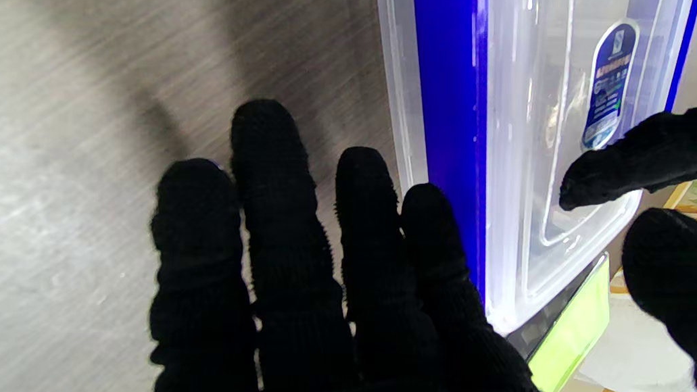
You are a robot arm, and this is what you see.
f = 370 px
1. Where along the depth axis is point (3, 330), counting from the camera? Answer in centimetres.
~12.5cm
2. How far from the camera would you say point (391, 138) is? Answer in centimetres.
~18.1cm
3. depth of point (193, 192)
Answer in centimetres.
~8.9cm
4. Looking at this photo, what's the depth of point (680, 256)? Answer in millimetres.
~72mm
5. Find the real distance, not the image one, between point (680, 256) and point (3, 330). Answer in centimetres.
~18.7cm
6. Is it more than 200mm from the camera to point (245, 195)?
No
